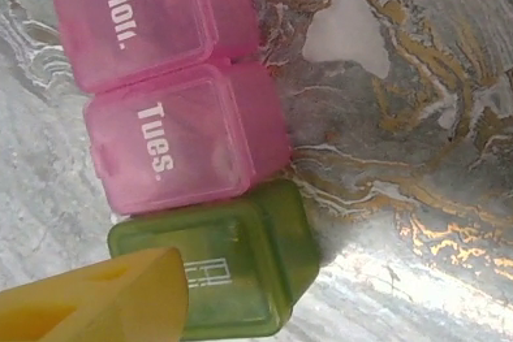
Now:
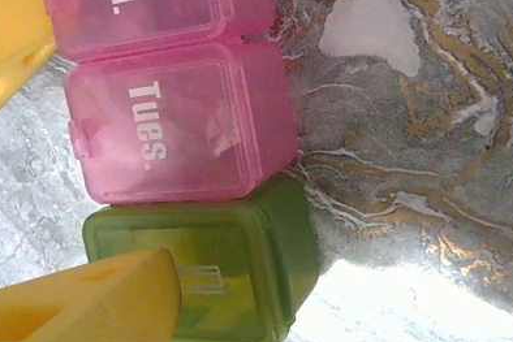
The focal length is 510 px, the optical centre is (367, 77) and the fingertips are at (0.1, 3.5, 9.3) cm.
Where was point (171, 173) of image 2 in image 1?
[178, 181]
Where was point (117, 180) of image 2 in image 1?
[134, 192]
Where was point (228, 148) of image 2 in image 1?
[224, 155]
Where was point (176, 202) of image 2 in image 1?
[184, 206]
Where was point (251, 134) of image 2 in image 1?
[243, 140]
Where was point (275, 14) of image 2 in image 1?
[261, 29]
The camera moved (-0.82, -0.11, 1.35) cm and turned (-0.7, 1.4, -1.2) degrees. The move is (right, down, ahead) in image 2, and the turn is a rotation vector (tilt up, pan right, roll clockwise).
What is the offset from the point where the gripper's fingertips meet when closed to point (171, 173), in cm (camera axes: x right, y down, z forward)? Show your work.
Same point in image 1: (178, 181)
Lens distortion: small
Without the rotation = (178, 181) rotated by (0.7, -1.4, 1.2) degrees = (162, 171)
Disparity in x = 162 − 171 = -9 px, too small to triangulate
Depth ≈ 9.3 cm
Right of the camera = (x − centre x) × depth / focal length = (171 − 367) × 9.3 / 510 = -3.6 cm
Down from the camera = (y − centre y) × depth / focal length = (173 − 77) × 9.3 / 510 = 1.8 cm
From the fingertips = (right, down, depth) − fingertips = (-3.6, 1.8, 9.3) − (0.1, 3.5, 9.3) = (-3.7, -1.7, 0.0) cm
Is that point where the fingertips would close? maybe
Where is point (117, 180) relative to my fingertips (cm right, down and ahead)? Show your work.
Same point in image 1: (134, 192)
Lens distortion: small
Without the rotation = (134, 192) rotated by (0.7, -1.4, 1.2) degrees = (117, 182)
Disparity in y = 182 − 180 = 2 px, too small to triangulate
Depth ≈ 9.8 cm
Right of the camera = (x − centre x) × depth / focal length = (117 − 367) × 9.8 / 510 = -4.8 cm
Down from the camera = (y − centre y) × depth / focal length = (180 − 77) × 9.8 / 510 = 2.0 cm
From the fingertips = (right, down, depth) − fingertips = (-4.8, 2.0, 9.8) − (0.1, 3.5, 9.3) = (-4.9, -1.5, 0.5) cm
Is that point where the fingertips would close? maybe
